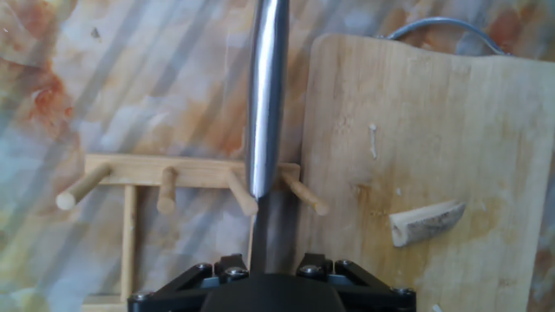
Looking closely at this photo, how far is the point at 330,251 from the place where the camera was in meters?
0.322

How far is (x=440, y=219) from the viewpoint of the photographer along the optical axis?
0.318 m

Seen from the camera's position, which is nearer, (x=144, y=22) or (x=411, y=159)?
(x=144, y=22)

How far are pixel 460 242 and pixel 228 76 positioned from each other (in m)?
0.248

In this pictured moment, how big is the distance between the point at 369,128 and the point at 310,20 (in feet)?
0.323

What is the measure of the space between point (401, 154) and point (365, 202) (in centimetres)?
5.0

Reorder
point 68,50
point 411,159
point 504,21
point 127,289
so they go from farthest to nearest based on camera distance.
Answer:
1. point 504,21
2. point 411,159
3. point 127,289
4. point 68,50

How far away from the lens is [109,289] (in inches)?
11.90

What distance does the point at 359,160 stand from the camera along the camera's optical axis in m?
0.318

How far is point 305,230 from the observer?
315 mm

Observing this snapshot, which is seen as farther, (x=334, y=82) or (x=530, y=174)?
(x=530, y=174)

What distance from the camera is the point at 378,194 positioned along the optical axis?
32.6 cm

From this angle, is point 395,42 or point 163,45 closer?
point 163,45

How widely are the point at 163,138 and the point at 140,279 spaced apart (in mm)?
112

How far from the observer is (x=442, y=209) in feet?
1.085

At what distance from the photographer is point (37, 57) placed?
0.271 meters

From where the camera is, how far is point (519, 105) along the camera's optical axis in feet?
1.137

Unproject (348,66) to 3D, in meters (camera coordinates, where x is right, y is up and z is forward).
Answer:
(0.053, 0.067, 0.306)

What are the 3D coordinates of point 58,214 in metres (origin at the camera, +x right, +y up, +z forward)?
(-0.161, -0.045, 0.287)

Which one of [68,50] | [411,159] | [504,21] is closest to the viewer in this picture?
[68,50]

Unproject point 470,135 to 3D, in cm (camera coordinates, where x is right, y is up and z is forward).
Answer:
(16.4, 1.5, 33.9)

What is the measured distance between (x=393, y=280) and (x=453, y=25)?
0.744 ft

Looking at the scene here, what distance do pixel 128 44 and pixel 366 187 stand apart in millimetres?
213
